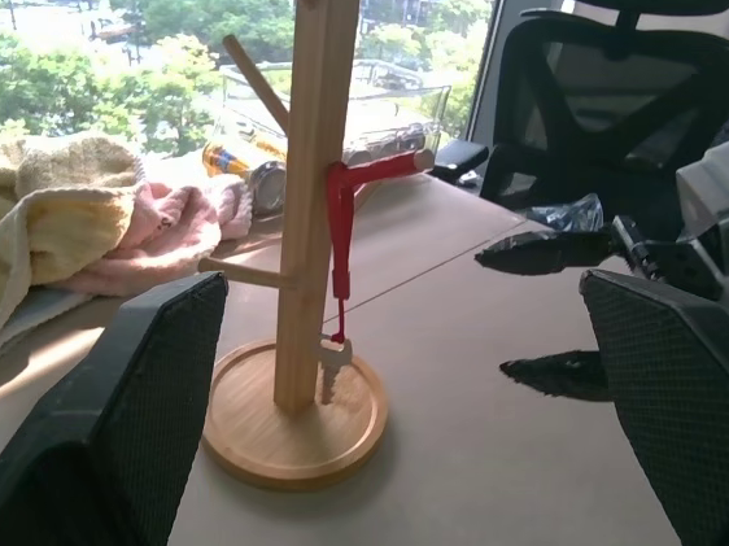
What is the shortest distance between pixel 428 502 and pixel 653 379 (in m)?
0.251

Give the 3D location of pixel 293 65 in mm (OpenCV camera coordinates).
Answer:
(-33, -97, 235)

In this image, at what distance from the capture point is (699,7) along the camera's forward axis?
0.844 meters

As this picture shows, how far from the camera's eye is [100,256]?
0.418m

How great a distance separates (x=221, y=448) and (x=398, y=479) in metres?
0.107

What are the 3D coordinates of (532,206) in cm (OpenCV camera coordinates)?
(37.9, -15.1, 116.5)

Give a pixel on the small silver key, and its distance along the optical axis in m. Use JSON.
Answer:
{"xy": [335, 356], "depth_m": 0.322}

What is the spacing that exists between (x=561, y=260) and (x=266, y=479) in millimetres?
211

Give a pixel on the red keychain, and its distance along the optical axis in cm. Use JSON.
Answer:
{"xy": [340, 227], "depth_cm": 26.4}

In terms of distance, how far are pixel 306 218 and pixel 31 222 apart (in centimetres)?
25.6

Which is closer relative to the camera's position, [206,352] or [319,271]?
[206,352]

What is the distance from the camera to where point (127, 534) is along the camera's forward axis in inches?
2.54

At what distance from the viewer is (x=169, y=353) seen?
0.073m

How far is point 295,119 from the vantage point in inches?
9.73

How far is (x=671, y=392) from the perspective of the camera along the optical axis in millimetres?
74

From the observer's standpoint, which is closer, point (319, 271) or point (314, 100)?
point (314, 100)

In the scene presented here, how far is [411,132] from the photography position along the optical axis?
0.744 m

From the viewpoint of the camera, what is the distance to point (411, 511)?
0.965ft

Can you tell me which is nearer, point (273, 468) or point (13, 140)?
point (273, 468)
